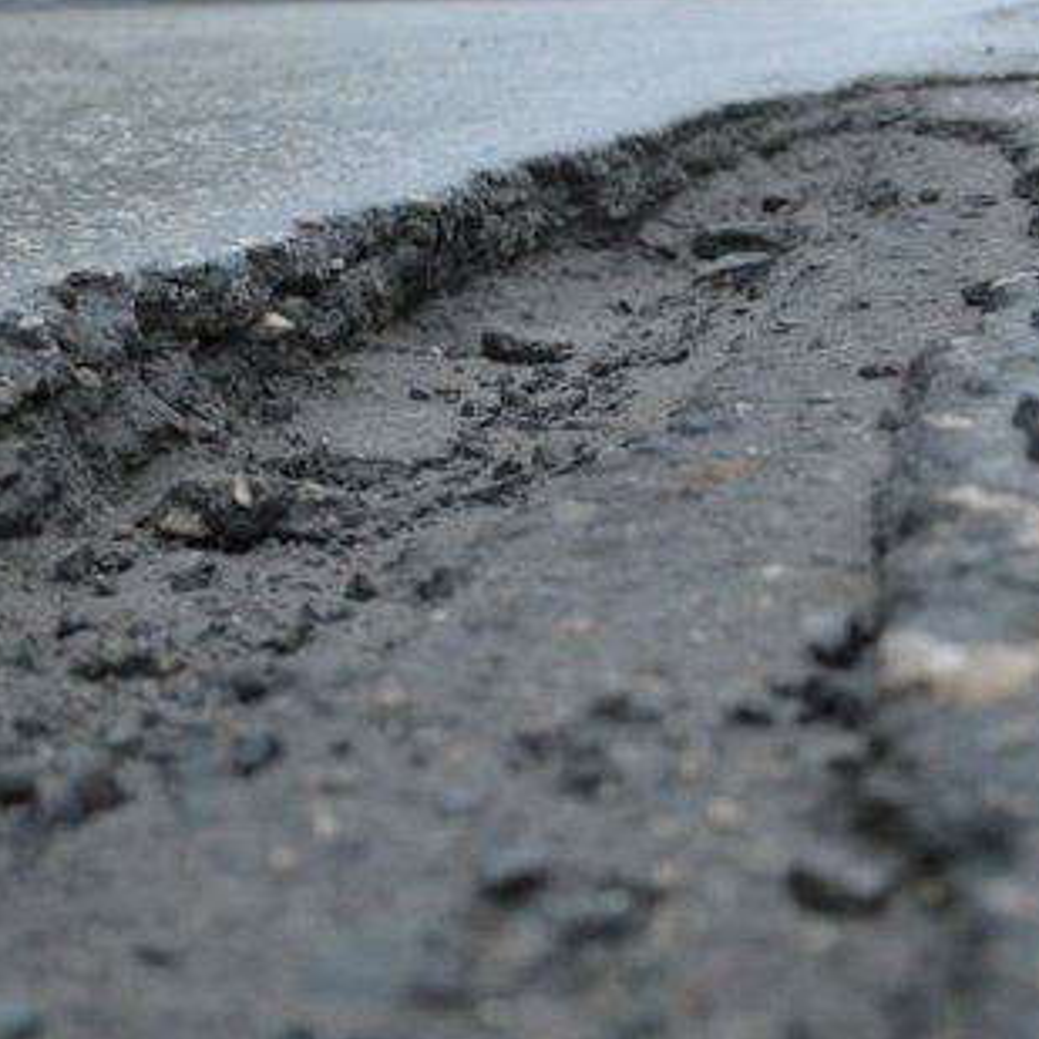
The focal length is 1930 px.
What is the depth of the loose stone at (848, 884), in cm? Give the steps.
Edges: (785, 869), (892, 894)
True size ≈ 5.9 cm
Size in the image = √((892 - 785)² + (894 - 869)²) = 110 px
Depth = focal length · true size / size in the image = 1930 · 5.9 / 110 = 103.5 cm
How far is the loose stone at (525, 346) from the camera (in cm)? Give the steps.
Edges: (479, 341), (571, 358)
True size ≈ 13.8 cm
Size in the image = √((571 - 479)² + (358 - 341)²) = 94 px
Depth = focal length · true size / size in the image = 1930 · 13.8 / 94 = 283.3 cm
